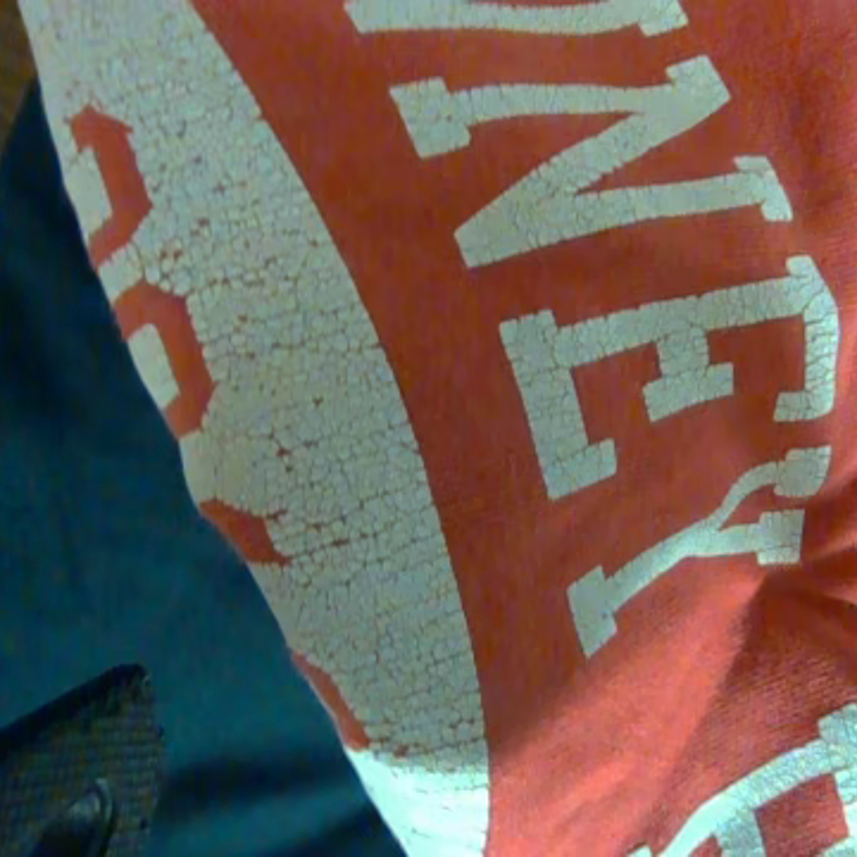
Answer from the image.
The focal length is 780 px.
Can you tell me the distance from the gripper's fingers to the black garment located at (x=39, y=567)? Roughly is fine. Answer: about 4 in
